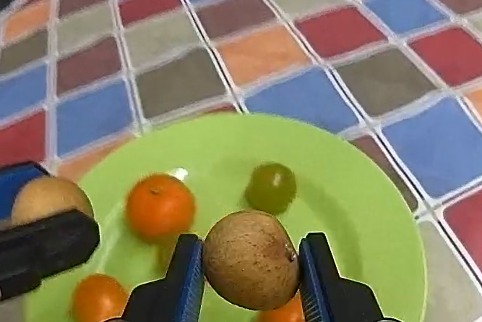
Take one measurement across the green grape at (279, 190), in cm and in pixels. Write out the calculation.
Actual size ≈ 2.8 cm
Endpoints: (249, 181), (296, 195)
Apparent size = √((296 − 249)² + (195 − 181)²) = 49 px
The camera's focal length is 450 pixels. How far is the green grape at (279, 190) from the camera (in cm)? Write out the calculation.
Depth = focal length × actual size / apparent size = 450 × 2.8 / 49 = 25.7 cm
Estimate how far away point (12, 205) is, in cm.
13.9
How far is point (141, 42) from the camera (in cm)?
41.5
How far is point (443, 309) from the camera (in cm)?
20.7
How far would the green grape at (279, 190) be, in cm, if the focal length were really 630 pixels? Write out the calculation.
Depth = focal length × actual size / apparent size = 630 × 2.8 / 49 = 36.0 cm
